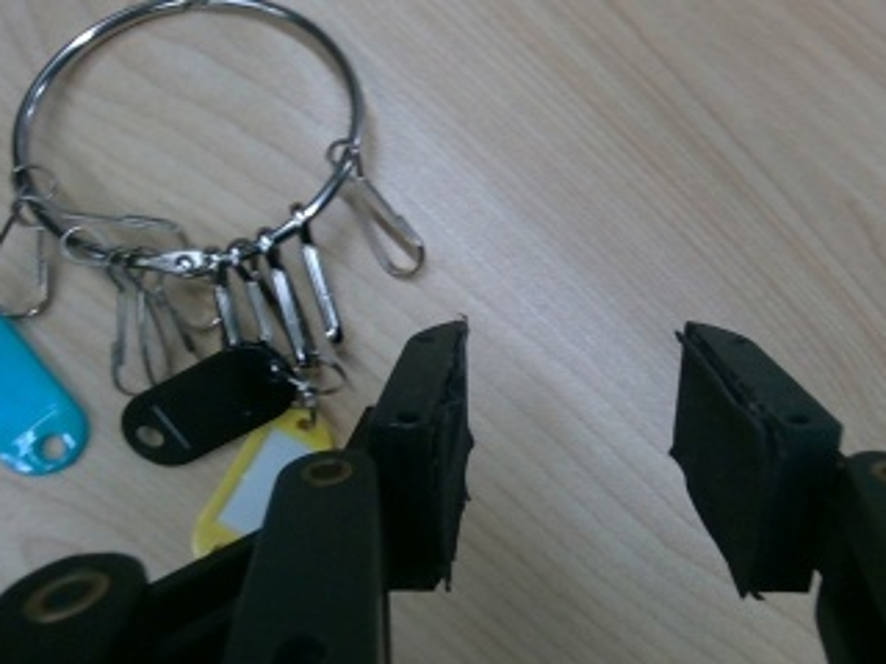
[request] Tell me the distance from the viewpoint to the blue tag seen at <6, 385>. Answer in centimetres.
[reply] The camera is 15.1 centimetres from the blue tag seen at <6, 385>.
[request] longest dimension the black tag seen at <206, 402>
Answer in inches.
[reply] That's around 1.7 inches.
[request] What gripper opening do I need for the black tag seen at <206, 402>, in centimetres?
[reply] Around 2.0 centimetres, I'd say.
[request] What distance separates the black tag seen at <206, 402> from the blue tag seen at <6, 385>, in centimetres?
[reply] roughly 5.0 centimetres
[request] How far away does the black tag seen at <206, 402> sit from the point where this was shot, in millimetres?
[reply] About 154 millimetres from the camera.
